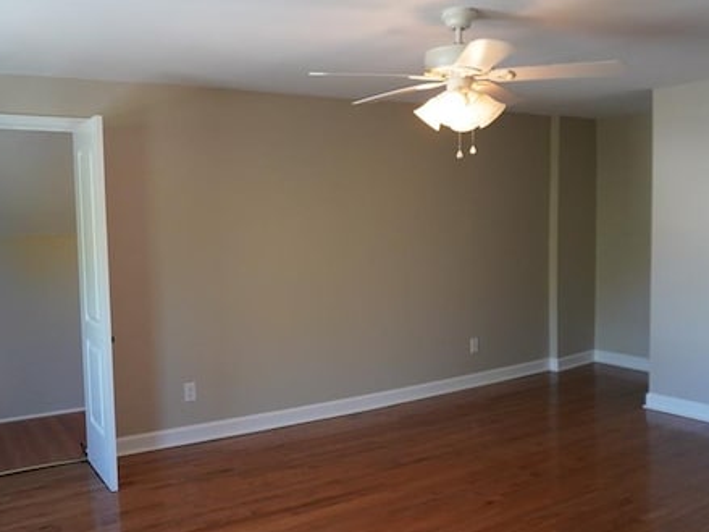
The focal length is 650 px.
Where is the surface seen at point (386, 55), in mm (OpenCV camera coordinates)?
(166, -1102, 3457)

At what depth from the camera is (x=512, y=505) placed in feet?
11.2

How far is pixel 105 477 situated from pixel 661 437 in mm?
3511

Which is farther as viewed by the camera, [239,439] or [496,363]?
[496,363]

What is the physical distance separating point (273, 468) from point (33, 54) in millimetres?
2636

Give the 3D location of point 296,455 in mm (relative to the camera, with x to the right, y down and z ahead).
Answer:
(-369, 1190, 4109)

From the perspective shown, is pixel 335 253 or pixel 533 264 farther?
pixel 533 264

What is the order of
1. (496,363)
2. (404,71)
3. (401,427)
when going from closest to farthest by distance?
1. (404,71)
2. (401,427)
3. (496,363)

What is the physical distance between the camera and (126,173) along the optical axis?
3987 mm

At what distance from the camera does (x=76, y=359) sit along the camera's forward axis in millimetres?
5030

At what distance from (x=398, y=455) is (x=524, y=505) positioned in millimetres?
931

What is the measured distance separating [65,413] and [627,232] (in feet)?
17.2

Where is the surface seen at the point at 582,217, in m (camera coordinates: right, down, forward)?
(2.17, -0.46, 6.44)

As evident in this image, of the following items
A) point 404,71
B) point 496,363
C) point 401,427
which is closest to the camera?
point 404,71

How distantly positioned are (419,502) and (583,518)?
0.80 m

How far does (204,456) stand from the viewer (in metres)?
4.07

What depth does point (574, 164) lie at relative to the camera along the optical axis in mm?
6316

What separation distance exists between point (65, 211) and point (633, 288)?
509 cm

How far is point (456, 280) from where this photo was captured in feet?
18.3

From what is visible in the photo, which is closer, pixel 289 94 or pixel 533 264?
pixel 289 94

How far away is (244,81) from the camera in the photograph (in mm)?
4079

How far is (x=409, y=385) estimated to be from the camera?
5.34m

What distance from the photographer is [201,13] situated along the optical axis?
2.67 metres
